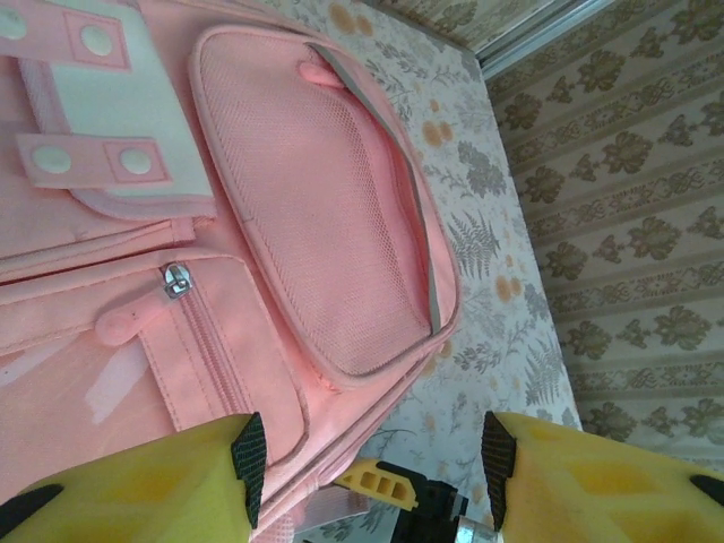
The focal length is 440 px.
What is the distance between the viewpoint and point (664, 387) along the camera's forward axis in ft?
2.23

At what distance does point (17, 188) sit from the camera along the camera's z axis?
163mm

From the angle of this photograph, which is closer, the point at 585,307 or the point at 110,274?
the point at 110,274

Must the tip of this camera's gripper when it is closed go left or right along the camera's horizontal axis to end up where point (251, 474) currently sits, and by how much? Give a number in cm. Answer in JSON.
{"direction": "left", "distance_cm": 2.4}

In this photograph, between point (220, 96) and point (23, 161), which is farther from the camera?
point (220, 96)

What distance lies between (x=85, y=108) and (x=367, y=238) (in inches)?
6.29

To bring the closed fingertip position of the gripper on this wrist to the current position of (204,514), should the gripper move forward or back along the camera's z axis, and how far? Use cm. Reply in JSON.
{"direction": "back", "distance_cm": 3.0}

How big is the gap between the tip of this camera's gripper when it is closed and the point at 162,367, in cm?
12.3

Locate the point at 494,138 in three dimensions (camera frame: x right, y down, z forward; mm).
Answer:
(216, -224, 737)

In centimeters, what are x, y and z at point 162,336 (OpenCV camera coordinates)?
(-8.6, 2.7, 18.5)

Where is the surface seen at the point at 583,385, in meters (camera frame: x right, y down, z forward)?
(0.379, 0.197, 0.764)

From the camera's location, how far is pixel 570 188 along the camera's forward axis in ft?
2.46

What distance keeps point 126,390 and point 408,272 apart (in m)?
0.18

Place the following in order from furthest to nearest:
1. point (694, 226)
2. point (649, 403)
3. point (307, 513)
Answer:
point (649, 403) → point (694, 226) → point (307, 513)

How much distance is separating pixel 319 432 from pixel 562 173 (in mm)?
687

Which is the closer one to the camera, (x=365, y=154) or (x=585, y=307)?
(x=365, y=154)

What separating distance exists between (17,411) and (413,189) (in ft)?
0.77

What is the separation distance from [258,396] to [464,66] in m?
0.69

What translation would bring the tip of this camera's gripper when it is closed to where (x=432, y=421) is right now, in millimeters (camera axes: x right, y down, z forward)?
(68, 121, 365)

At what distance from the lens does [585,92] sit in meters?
0.72

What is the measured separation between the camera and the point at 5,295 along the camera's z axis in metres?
0.15

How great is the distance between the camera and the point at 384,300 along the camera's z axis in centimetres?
27.1

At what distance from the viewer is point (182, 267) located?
7.74 inches

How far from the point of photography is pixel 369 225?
284mm

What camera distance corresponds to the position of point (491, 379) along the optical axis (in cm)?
55.4

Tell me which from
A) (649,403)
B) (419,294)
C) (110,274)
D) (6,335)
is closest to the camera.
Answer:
(6,335)

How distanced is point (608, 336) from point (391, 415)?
0.49m
